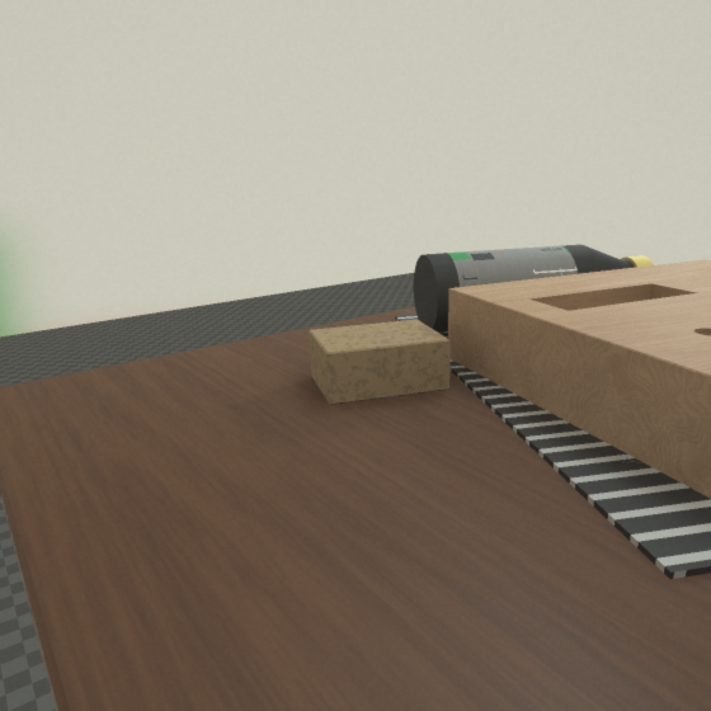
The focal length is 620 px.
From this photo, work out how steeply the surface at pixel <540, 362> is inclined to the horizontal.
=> 90°
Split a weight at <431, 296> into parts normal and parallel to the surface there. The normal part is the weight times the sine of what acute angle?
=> 0°
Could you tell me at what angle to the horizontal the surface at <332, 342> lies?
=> 0°
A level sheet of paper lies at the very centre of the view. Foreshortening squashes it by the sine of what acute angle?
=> 17°
